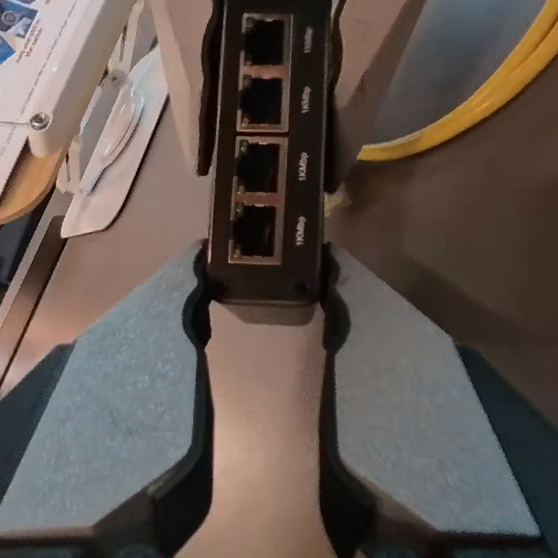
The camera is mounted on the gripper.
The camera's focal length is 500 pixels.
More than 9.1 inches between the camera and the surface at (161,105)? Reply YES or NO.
YES
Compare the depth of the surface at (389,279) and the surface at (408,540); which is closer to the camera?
Between the surface at (389,279) and the surface at (408,540), the lens is nearest to the surface at (408,540).
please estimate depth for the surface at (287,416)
The distance from the camera to the surface at (287,416) is 7.5 inches.
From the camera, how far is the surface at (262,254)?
In this image, the depth of the surface at (262,254) is roughly 4.7 inches.
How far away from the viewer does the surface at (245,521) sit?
The surface at (245,521) appears at a camera distance of 7.3 inches.
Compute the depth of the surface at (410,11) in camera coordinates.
From the lens, the surface at (410,11) is about 5.1 inches away.
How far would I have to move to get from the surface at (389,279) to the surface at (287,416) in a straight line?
The surface at (389,279) and the surface at (287,416) are 2.6 inches apart.
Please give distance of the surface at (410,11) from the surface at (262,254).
From the surface at (410,11) to the surface at (262,254) it is 2.9 inches.
